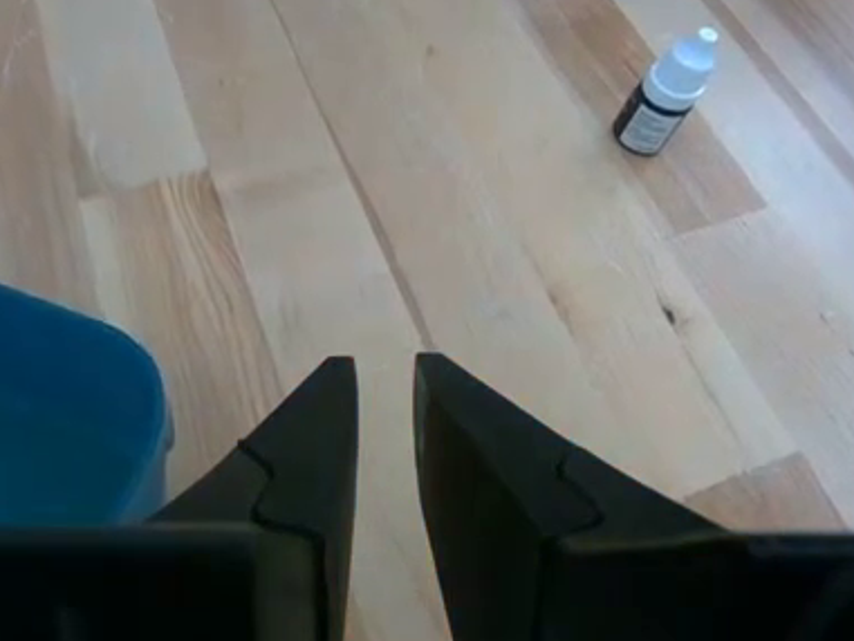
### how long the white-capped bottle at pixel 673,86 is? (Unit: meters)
0.047

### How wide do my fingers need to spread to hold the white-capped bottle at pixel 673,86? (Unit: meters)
0.018

